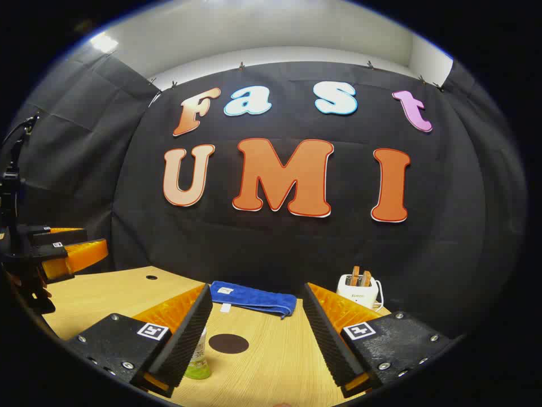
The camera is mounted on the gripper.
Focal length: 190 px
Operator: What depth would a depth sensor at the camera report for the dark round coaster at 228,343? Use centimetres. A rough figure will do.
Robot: 29 cm
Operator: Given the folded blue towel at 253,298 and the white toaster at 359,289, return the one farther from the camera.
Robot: the folded blue towel
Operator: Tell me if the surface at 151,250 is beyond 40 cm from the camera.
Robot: yes
